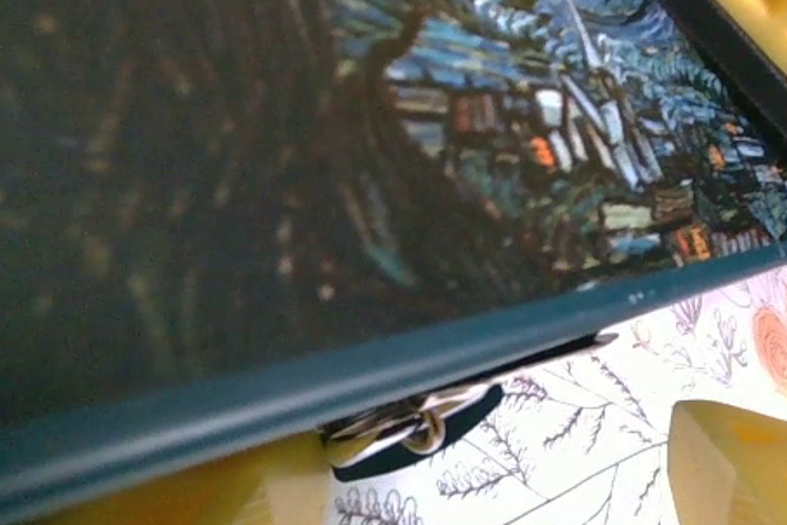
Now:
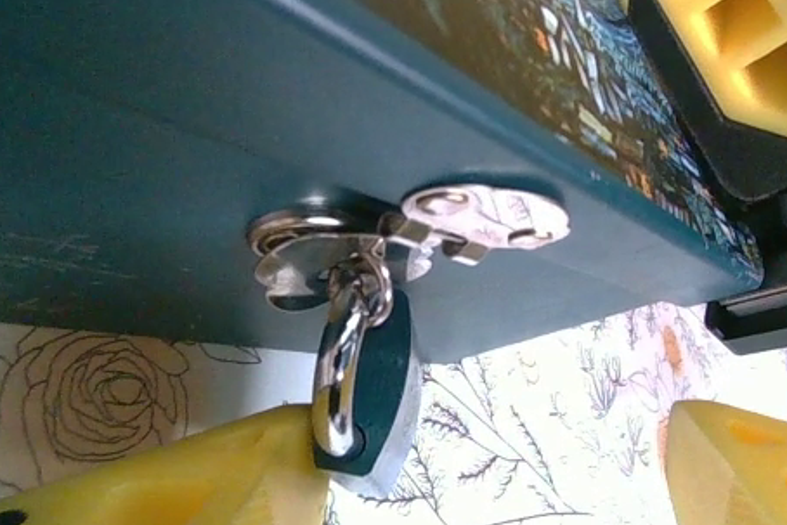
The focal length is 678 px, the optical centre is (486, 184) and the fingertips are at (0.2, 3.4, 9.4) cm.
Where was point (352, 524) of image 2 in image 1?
[440, 523]
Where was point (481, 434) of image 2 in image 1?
[560, 390]
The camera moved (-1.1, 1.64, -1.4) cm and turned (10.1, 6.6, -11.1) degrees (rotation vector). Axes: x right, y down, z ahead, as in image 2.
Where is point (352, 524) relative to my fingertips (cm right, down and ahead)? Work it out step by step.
Match in image 1: (440, 523)
Lens distortion: small
Corrected for the turn = (440, 523) rotated by (-10.1, -6.6, 11.1) degrees = (264, 672)
Disparity in y = 672 - 524 = 148 px
Pixels from centre = 672 - 184 = 488 px
Depth = (focal length * move down - pixels from centre * move ahead) / disparity = (678 * 1.64 - 488 * (-1.4)) / 148 = (1111.92 - (-683.2)) / 148 = 1795.12 / 148 = 12.1 cm
Right of the camera = (x - centre x) * depth / focal length = (352 - 486) * 12.1 / 678 = -2.4 cm
Down from the camera = (y - centre y) * depth / focal length = (524 - 184) * 12.1 / 678 = 6.1 cm
From the fingertips = (right, down, depth) - fingertips = (-2.4, 6.1, 12.1) - (0.2, 3.4, 9.4) = (-2.6, 2.7, 2.7) cm
Between the fingers? no
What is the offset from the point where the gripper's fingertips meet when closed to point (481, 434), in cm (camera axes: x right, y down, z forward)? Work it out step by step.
Match in image 1: (560, 390)
Lens distortion: small
Corrected for the turn = (560, 390) rotated by (-10.1, -6.6, 11.1) degrees = (428, 532)
Disparity in y = 532 - 434 = 98 px
Pixels from centre = 532 - 184 = 348 px
Depth = (focal length * move down - pixels from centre * move ahead) / disparity = (678 * 1.64 - 348 * (-1.4)) / 98 = (1111.92 - (-487.2)) / 98 = 1599.12 / 98 = 16.3 cm
Right of the camera = (x - centre x) * depth / focal length = (481 - 486) * 16.3 / 678 = -0.1 cm
Down from the camera = (y - centre y) * depth / focal length = (434 - 184) * 16.3 / 678 = 6.0 cm
From the fingertips = (right, down, depth) - fingertips = (-0.1, 6.0, 16.3) - (0.2, 3.4, 9.4) = (-0.3, 2.6, 6.9) cm
Between the fingers? no
